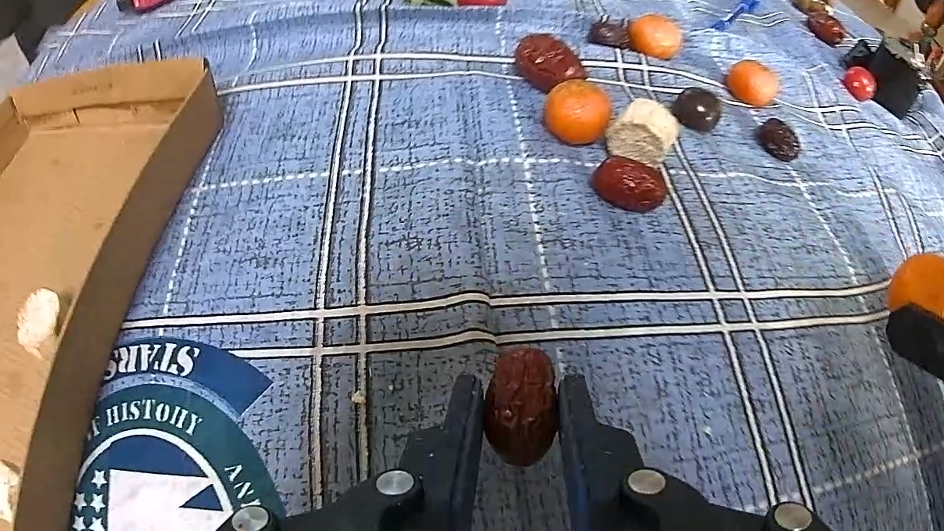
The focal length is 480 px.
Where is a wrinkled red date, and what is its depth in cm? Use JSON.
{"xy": [521, 416], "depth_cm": 11.0}
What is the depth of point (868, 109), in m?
0.31
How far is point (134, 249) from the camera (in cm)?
14.7
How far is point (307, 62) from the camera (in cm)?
24.2
